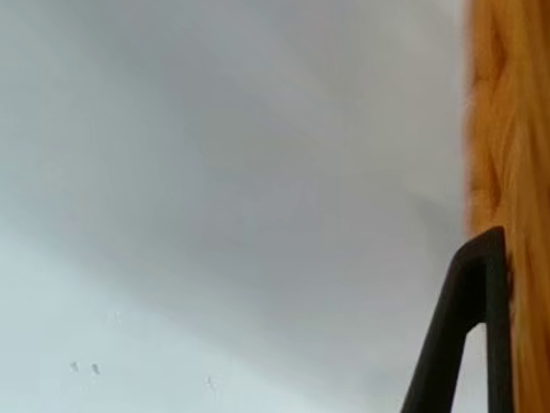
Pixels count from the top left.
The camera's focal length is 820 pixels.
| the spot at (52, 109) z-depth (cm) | 18.8 |
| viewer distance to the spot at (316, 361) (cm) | 22.2 |
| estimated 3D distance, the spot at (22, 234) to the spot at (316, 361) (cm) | 7.6 |
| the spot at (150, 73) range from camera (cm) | 18.6 |
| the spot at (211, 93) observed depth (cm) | 18.8 |
